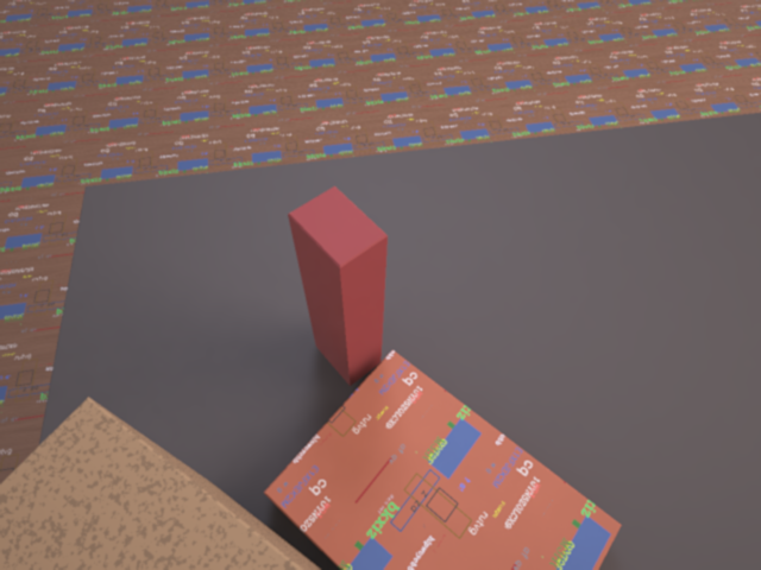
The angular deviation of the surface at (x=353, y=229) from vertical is 90 deg.
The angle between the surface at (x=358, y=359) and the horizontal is 90 deg.
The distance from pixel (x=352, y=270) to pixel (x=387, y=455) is 13.1 cm.
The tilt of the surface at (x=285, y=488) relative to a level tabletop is 0 deg.
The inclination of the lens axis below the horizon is 58 deg.
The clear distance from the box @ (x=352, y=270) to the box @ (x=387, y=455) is 0.7 cm.
